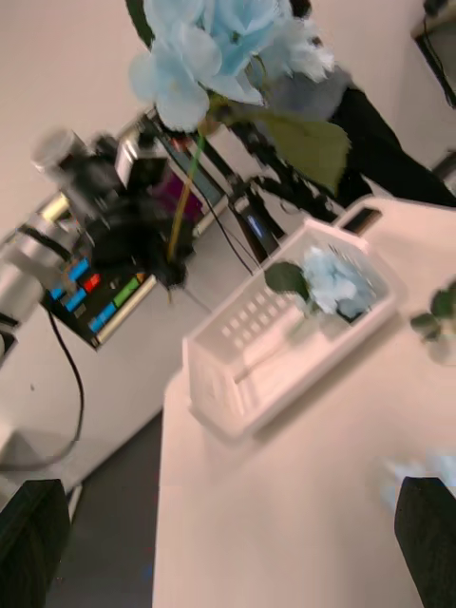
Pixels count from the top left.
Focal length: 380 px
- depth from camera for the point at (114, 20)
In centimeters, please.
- around 174.7 centimeters
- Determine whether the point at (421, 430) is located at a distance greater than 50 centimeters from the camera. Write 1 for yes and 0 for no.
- 0
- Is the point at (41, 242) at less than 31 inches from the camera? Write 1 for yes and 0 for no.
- 1
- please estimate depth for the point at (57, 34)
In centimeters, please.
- around 174.1 centimeters
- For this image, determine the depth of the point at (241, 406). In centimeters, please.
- around 67.0 centimeters
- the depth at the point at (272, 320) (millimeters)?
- around 793 millimeters
